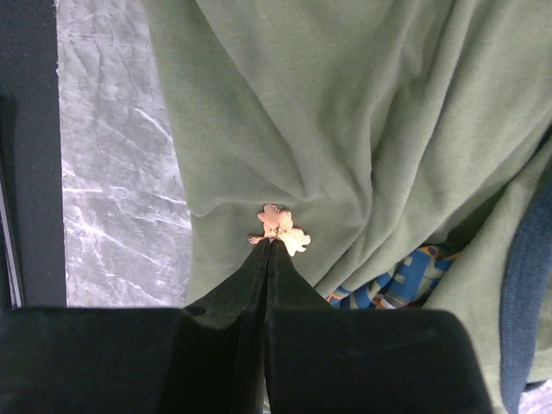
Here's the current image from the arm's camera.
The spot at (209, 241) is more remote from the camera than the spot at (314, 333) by fifteen centimetres.
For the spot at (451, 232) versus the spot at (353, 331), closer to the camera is the spot at (353, 331).
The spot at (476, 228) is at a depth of eighteen centimetres.
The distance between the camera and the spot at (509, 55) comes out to twelve centimetres.
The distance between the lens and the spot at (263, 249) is thirteen centimetres.
